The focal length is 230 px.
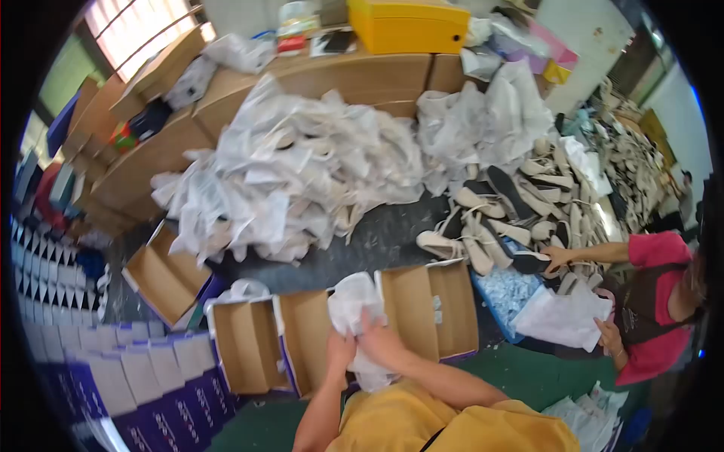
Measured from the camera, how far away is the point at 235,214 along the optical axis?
600mm

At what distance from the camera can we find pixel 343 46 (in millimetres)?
510

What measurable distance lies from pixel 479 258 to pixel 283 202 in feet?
1.925

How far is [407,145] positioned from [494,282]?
1.741 ft

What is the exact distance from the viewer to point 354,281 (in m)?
0.571

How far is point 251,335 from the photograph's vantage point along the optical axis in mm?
613

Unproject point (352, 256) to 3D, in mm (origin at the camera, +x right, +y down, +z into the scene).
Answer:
(-45, 80, 759)

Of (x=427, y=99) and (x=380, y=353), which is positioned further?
(x=427, y=99)

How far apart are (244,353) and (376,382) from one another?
0.457 metres

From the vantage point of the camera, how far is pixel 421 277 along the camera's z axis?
25.60 inches

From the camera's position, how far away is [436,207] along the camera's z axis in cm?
80.8

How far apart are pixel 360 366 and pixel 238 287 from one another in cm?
45.7

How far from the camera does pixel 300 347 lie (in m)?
0.604

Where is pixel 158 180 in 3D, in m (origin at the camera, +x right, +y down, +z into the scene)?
(-0.798, -0.199, 0.597)

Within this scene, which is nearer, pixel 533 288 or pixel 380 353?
pixel 380 353

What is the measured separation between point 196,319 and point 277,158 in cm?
64.7

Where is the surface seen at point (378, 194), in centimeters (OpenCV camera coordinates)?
(4.2, -13.0, 78.6)

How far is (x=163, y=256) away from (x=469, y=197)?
3.772 ft

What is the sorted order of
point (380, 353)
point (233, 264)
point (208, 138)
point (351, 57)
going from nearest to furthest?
point (380, 353) < point (351, 57) < point (208, 138) < point (233, 264)

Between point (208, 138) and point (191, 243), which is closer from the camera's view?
point (191, 243)

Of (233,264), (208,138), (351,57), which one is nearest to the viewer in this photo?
(351,57)

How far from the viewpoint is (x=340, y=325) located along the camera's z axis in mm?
540

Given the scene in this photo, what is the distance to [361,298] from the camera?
574 millimetres
